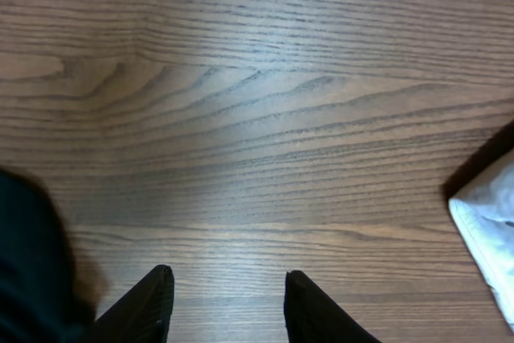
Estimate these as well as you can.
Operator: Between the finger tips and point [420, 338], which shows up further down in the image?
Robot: In the image, point [420, 338] appears further down.
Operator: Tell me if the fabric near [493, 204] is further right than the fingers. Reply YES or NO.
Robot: YES.
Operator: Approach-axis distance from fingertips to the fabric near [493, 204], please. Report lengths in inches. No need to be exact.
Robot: About 6 inches along the axis.
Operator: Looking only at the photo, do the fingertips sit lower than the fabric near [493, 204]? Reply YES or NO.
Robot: YES.
